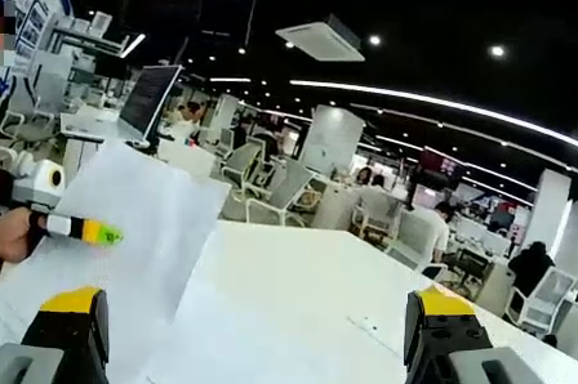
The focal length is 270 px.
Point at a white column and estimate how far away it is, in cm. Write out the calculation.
Position in the image: (336, 132)
Edge pixels: (309, 132), (355, 149)
Apparent size = sqrt((355 - 309)^2 + (149 - 132)^2) = 49 px
Real size ≈ 99.2 cm
Distance = focal length * real size / apparent size = 270 * 99.2 / 49 = 546.6 cm
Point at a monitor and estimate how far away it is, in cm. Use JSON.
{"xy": [146, 99], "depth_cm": 80.3}
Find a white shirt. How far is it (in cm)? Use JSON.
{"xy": [439, 224], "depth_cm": 189.1}
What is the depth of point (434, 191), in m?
2.585
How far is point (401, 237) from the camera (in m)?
2.219
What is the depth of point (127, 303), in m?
0.255
